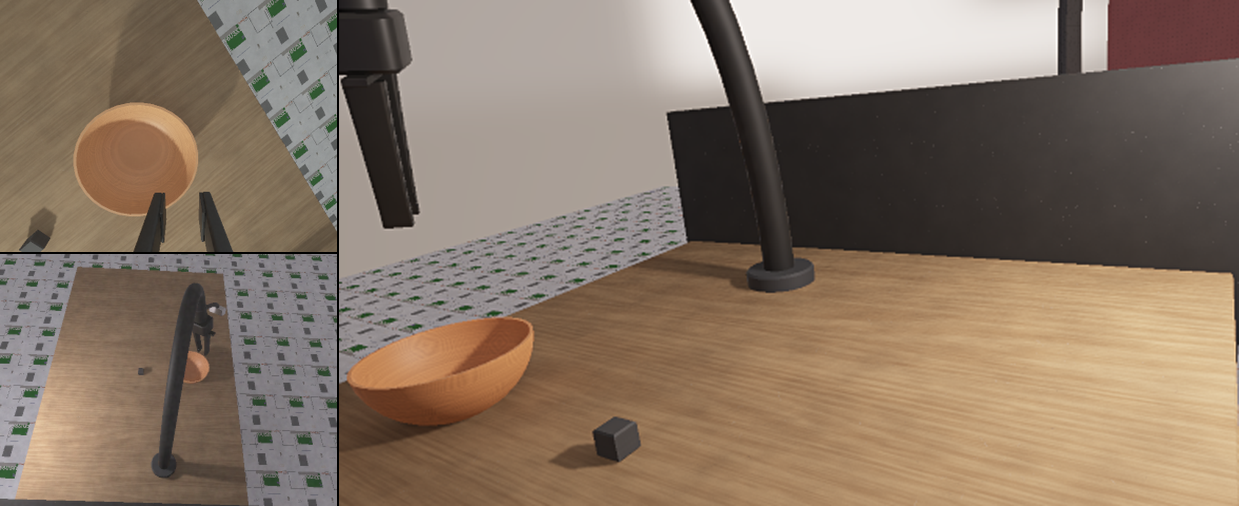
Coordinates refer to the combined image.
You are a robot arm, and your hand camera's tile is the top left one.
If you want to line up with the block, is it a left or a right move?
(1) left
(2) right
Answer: 1
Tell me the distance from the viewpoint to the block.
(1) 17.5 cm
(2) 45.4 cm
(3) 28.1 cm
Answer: 3
